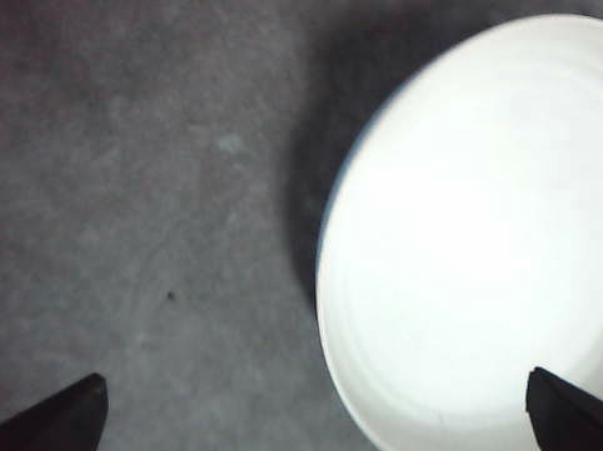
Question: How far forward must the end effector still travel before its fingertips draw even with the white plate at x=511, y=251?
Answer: 5.8in

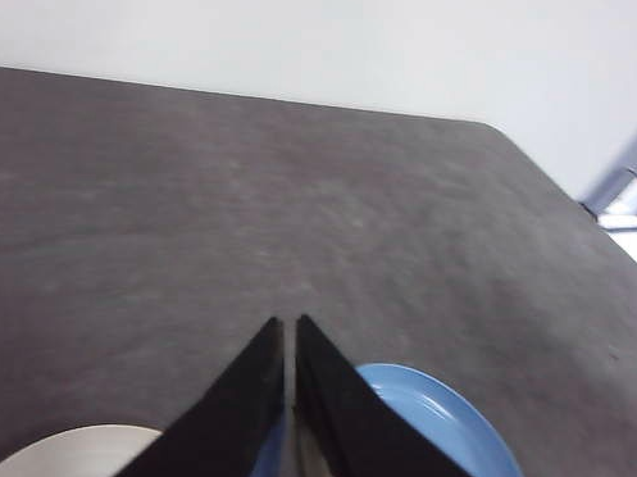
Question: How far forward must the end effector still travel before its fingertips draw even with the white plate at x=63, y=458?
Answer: 7.6in

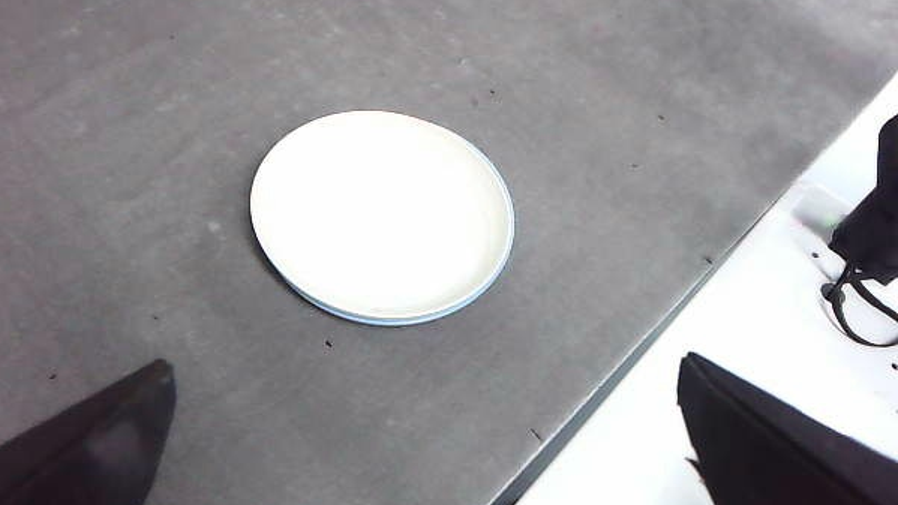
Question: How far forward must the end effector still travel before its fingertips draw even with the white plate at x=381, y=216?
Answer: 16.4in

